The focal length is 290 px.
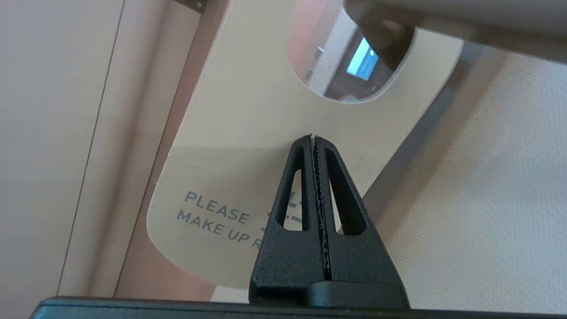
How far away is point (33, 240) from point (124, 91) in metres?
0.260

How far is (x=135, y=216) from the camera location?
0.573 m

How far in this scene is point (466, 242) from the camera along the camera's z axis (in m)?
0.122

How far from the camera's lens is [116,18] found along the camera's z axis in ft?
1.168

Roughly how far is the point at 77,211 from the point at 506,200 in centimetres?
52.3

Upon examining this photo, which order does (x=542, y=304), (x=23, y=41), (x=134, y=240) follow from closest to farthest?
1. (x=542, y=304)
2. (x=23, y=41)
3. (x=134, y=240)

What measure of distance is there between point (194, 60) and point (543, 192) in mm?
467

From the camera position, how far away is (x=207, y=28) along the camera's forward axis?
1.433 ft

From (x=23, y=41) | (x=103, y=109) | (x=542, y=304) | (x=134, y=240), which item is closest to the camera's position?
(x=542, y=304)

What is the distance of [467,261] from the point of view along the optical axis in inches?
4.71

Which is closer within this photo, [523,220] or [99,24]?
[523,220]

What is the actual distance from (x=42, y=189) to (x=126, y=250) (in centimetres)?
25.7

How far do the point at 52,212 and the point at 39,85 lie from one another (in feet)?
0.620

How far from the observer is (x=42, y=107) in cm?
35.1

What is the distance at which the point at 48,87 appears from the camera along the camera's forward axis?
345 mm

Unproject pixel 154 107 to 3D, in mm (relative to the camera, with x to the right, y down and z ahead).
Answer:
(-220, -91, 482)

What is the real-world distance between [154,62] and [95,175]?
0.633 feet

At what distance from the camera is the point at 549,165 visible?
0.104 metres

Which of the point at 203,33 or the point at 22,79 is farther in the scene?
the point at 203,33

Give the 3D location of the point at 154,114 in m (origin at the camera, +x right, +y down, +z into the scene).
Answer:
(-0.223, -0.080, 0.489)

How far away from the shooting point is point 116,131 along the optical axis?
0.424 m

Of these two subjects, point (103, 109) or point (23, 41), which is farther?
point (103, 109)

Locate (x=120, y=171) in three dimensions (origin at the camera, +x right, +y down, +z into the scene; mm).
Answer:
(-272, 17, 472)
